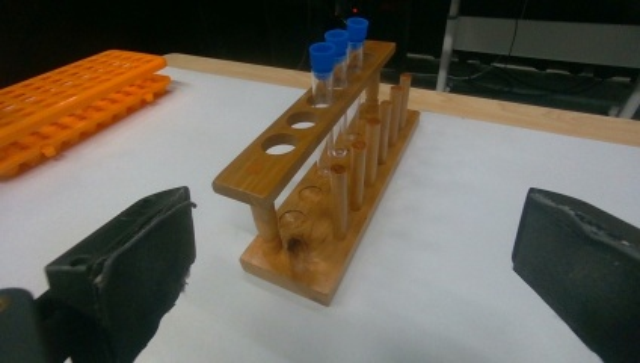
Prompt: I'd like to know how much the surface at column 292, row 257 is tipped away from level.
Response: About 1 deg.

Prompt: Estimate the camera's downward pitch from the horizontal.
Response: About 40 deg.

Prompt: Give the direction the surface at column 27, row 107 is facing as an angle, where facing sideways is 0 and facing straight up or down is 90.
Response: About 89 deg.

